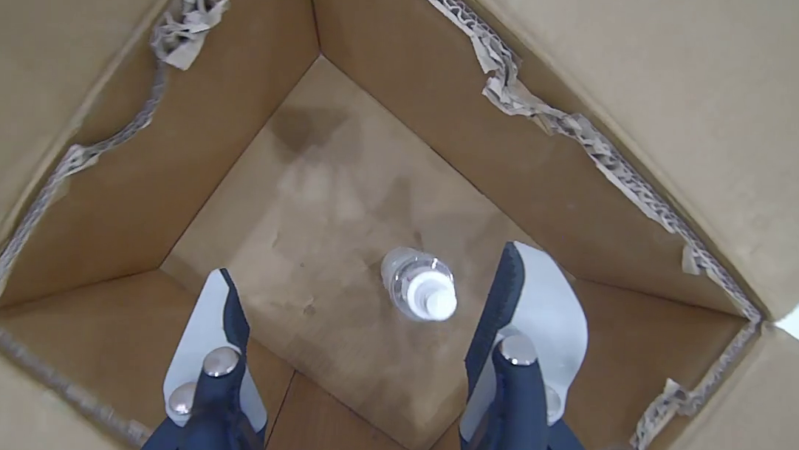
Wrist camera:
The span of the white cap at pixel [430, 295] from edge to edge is 2.6 cm.
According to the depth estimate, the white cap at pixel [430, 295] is 18.3 cm from the camera.
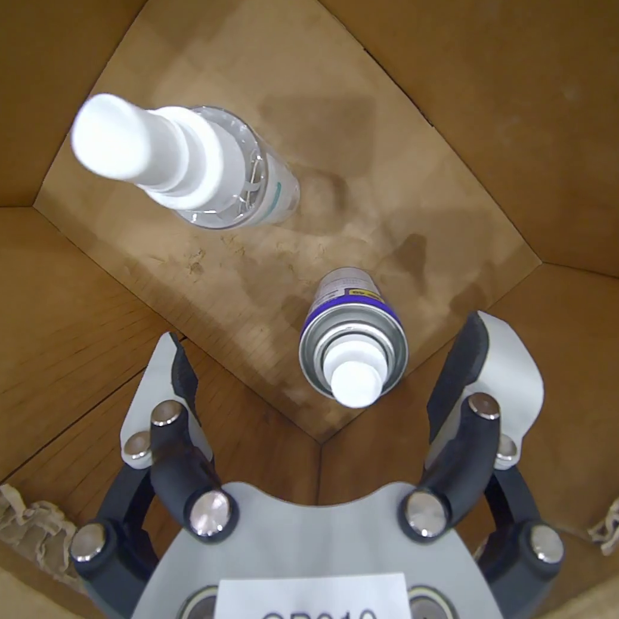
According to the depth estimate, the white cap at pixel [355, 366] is 10.7 cm from the camera.
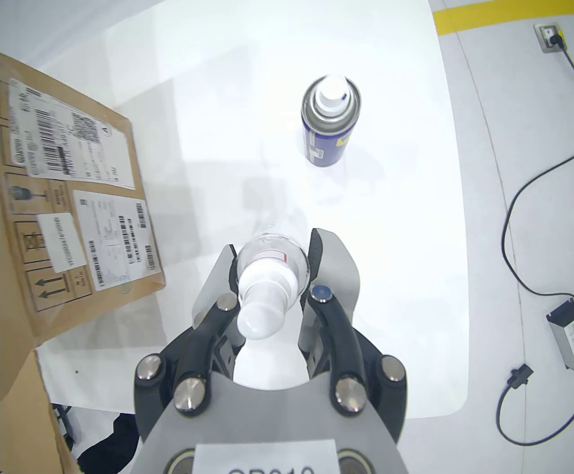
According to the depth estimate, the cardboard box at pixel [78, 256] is 19.3 cm from the camera.
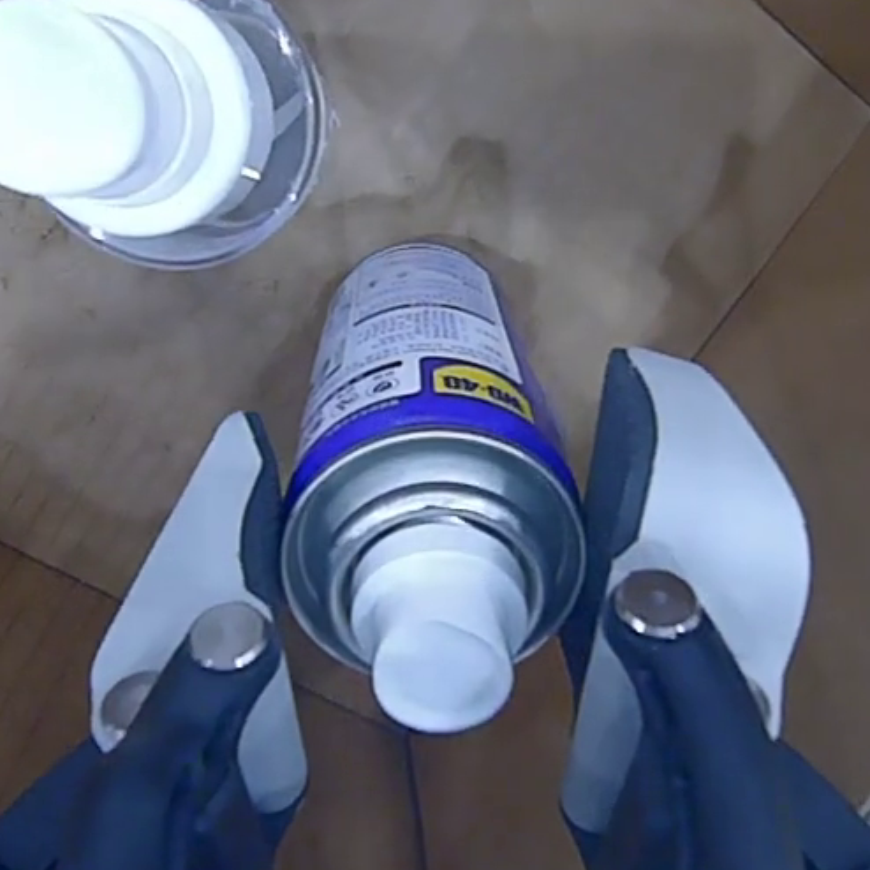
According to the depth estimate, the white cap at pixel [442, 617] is 8.8 cm from the camera.
